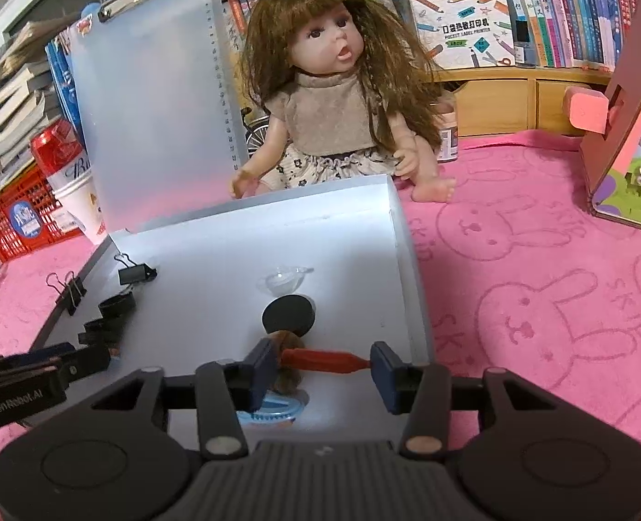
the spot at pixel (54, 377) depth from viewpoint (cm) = 12.9
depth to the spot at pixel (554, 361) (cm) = 14.8
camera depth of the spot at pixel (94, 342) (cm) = 21.8
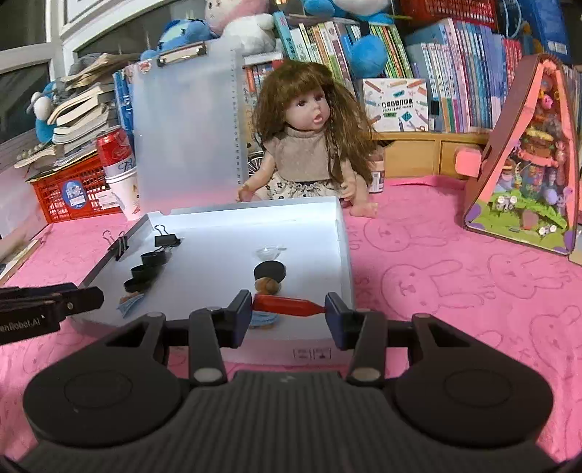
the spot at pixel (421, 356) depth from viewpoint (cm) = 6.3
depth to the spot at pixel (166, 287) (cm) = 27.9
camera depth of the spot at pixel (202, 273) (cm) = 29.4
